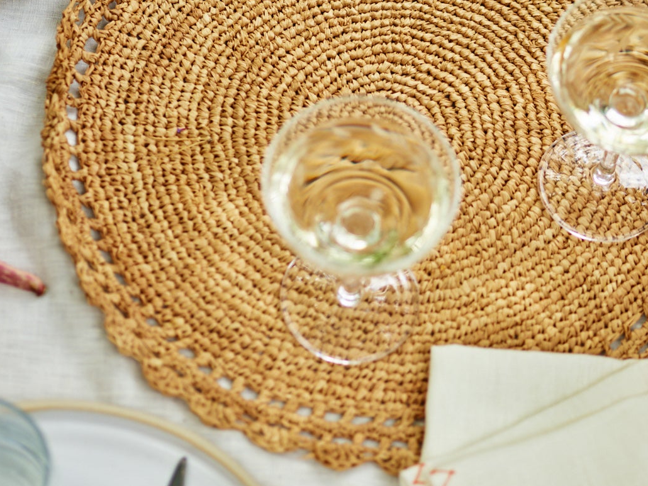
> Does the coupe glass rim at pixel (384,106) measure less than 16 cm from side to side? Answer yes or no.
yes
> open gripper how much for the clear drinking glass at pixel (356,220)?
The breadth of the clear drinking glass at pixel (356,220) is about 9.1 cm.
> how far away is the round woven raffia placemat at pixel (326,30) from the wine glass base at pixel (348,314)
The distance of the wine glass base at pixel (348,314) from the round woven raffia placemat at pixel (326,30) is about 15.8 cm.
